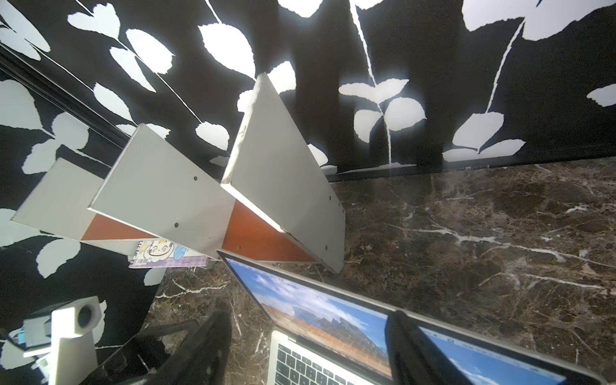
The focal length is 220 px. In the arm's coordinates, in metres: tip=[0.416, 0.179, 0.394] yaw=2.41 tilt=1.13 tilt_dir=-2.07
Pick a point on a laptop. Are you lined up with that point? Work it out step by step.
Laptop: pixel (313, 314)
Going straight down, the gripper lands at: (373, 343)
Offset right in the picture ≈ -0.061 m
Offset up in the picture ≈ 0.026 m
Picture right, in the arm's axes = (cos(yaw), sin(yaw)) = (cos(2.41), sin(2.41)) = (-0.744, 0.668)
Picture up, in the arm's axes = (-sin(yaw), cos(yaw)) = (-0.668, -0.744)
Move = offset right × picture right + offset up × picture up = -0.061 × (-0.744, 0.668) + 0.026 × (-0.668, -0.744) = (0.028, -0.060) m
Goal = tip + move = (0.416, 0.179) + (0.028, -0.060) = (0.444, 0.119) m
Distance to move = √(0.028² + (-0.060)²) = 0.066 m
Lined up (within 0.02 m)? 0.066 ≥ 0.02, so no
